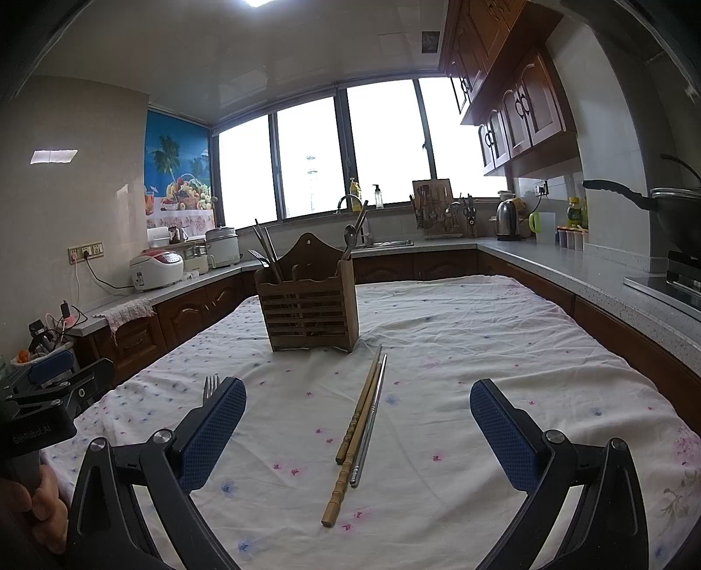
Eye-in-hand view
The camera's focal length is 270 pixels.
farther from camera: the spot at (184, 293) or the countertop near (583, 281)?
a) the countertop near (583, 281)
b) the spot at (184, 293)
b) the spot at (184, 293)
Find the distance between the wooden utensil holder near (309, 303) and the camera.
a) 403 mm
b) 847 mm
a) 403 mm
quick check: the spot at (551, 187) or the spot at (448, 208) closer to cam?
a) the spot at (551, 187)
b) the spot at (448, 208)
a) the spot at (551, 187)
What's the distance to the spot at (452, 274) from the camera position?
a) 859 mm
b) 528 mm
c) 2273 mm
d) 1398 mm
d) 1398 mm
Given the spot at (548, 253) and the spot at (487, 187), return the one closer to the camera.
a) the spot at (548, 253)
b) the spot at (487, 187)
a) the spot at (548, 253)
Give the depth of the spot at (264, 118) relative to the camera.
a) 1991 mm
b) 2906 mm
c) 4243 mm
a) 1991 mm
